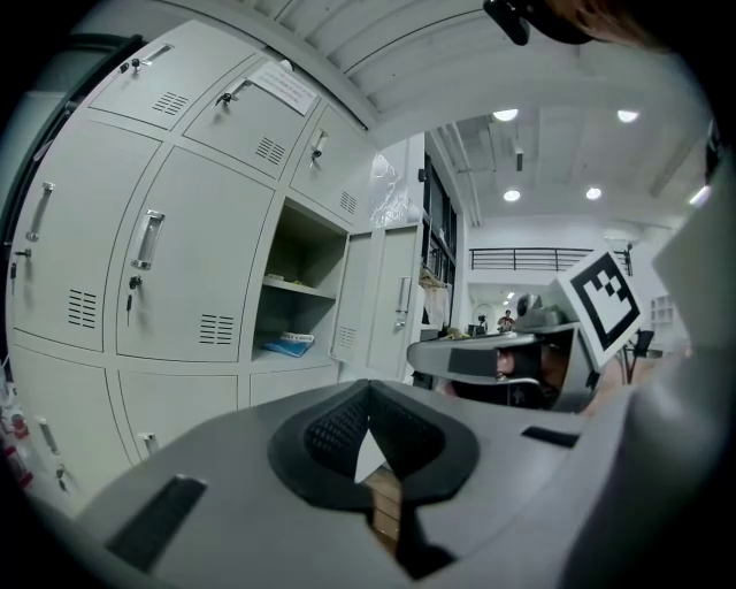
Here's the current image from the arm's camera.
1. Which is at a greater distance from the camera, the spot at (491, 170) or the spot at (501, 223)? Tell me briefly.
the spot at (501, 223)
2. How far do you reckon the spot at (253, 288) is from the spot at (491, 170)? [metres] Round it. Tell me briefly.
Just about 6.0 m.
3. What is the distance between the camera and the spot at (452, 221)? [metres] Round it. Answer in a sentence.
The depth is 5.0 m.
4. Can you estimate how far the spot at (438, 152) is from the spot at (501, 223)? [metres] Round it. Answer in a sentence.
My estimate is 3.8 m.
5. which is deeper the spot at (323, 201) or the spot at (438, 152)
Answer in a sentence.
The spot at (438, 152) is further.
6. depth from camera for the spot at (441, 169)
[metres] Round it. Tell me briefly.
Maybe 3.7 m.
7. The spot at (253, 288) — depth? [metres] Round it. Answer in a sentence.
I'd say 0.4 m.
